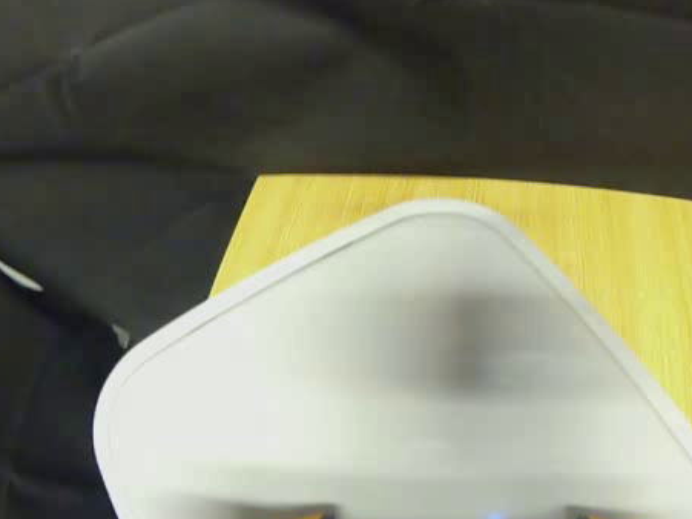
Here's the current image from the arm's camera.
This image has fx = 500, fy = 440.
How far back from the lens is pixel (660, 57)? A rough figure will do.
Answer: 12 inches.
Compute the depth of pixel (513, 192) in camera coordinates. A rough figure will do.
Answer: 23 inches.
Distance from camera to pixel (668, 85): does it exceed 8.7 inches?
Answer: Yes.
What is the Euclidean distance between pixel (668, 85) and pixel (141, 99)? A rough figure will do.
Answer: 19 inches.
